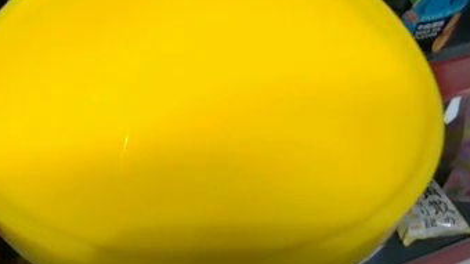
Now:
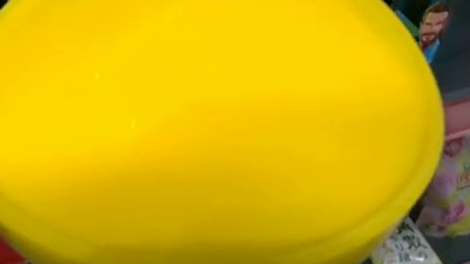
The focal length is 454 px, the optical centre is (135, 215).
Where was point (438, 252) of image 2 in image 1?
[467, 217]
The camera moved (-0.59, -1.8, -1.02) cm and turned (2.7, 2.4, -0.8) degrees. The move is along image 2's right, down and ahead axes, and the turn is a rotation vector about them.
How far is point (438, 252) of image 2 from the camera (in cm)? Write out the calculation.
Same point in image 1: (467, 217)
Lens distortion: too large to triangulate
Estimated depth ≈ 86.9 cm
